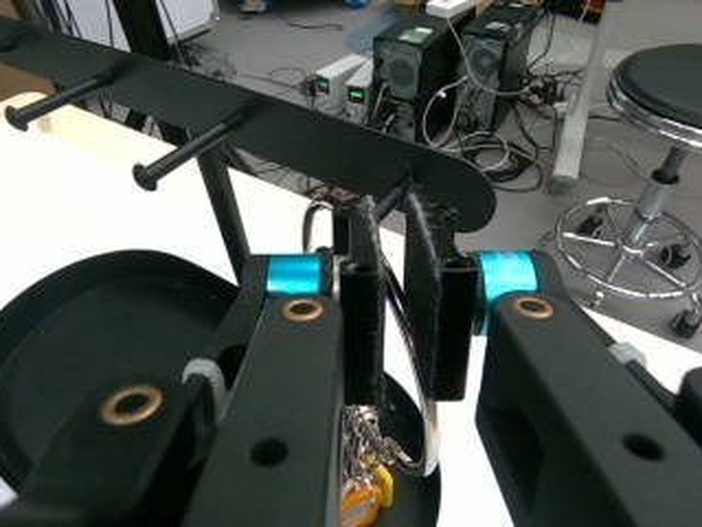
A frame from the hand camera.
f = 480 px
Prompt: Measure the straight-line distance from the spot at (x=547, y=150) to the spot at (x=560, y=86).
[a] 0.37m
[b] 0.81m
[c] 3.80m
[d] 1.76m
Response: [a]

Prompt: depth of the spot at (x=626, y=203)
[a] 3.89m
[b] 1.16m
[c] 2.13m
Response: [b]

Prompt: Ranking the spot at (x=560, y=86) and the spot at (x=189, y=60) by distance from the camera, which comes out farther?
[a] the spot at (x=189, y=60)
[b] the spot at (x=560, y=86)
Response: [a]

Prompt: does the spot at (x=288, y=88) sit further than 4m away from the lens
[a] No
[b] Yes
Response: [a]

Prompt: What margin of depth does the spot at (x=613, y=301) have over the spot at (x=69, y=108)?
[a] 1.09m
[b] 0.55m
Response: [b]

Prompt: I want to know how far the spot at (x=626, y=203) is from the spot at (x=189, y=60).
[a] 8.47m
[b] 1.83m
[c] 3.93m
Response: [b]

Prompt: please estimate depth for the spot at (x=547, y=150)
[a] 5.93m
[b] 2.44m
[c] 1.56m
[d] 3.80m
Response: [c]

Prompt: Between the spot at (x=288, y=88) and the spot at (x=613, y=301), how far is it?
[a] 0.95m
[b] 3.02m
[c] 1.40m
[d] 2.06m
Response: [c]

